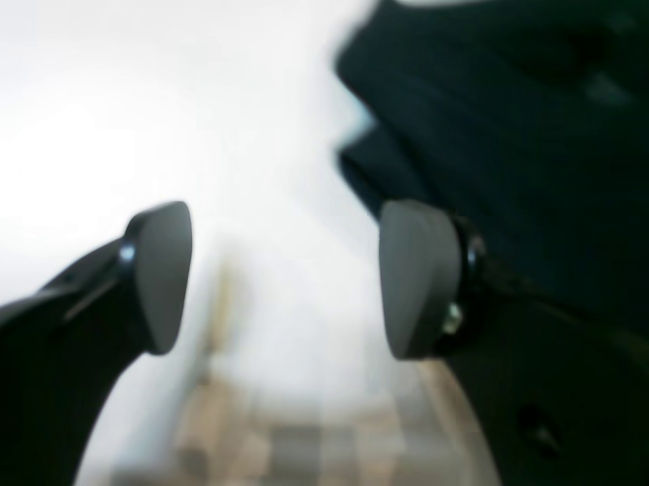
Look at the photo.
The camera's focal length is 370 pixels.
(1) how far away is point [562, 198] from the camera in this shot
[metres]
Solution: 0.203 m, roughly.
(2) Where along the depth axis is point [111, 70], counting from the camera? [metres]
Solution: 0.146 m from the camera.
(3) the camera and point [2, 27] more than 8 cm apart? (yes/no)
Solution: yes
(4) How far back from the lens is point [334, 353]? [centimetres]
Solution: Estimated at 16.2 cm.
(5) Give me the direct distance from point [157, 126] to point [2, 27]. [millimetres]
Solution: About 68 mm apart.
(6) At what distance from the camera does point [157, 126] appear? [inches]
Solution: Close to 6.0 in.
